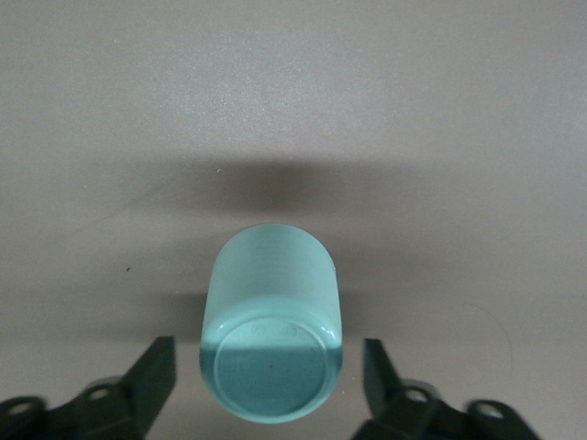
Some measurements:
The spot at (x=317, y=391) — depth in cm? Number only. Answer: 13.6
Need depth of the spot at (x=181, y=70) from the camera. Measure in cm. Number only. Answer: 18.4
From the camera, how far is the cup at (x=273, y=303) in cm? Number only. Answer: 13.1
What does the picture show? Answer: It shows a pale teal cup-like object on a plain grey surface, between two black gripper fingers.
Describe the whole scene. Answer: A light teal, rounded cylindrical object, likely a cup, sits on a plain greyish surface. Two black gripper fingers reach in from the bottom of the view, one on either side of it. Soft dark shadows fall across the surface behind and beside it.
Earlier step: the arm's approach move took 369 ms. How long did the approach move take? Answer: The approach move took 369 ms.
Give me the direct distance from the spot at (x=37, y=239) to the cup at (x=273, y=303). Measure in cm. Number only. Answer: 15.5
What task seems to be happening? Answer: Probably grasping an object
